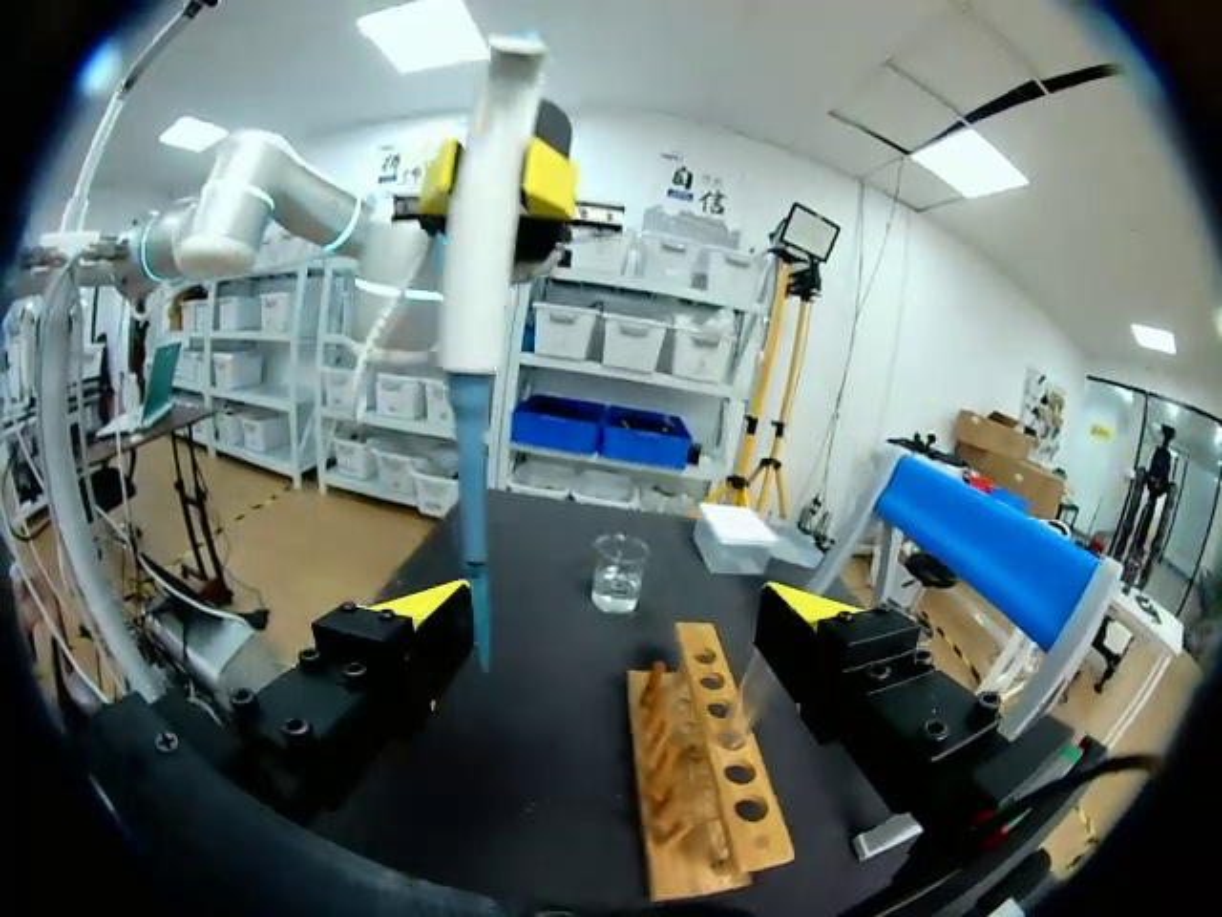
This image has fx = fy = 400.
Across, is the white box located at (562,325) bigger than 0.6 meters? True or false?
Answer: false
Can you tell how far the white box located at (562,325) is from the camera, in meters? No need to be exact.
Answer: 1.7 meters
